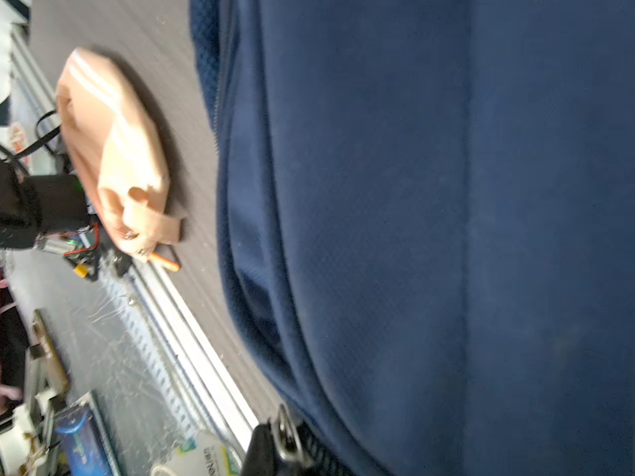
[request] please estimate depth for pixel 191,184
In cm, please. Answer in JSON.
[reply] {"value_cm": 28.7}
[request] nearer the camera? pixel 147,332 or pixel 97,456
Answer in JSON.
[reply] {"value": "pixel 147,332"}
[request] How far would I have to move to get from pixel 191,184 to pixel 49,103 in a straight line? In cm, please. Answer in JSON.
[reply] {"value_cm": 35.2}
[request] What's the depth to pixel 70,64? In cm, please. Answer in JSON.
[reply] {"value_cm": 32.0}
